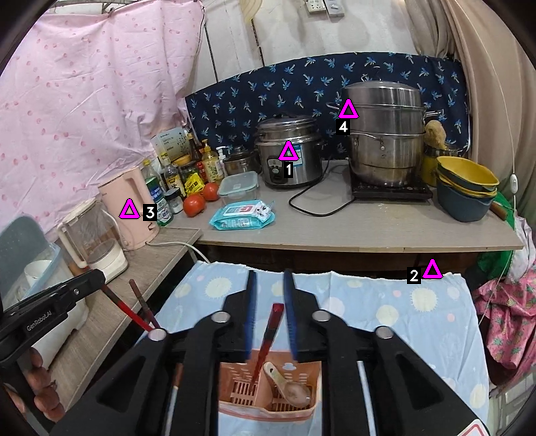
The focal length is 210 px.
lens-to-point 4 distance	52.8 cm
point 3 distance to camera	53.0 cm
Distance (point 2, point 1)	65.4 cm
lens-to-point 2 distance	54.2 cm
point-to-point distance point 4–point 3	73.5 cm
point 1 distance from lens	68.5 cm
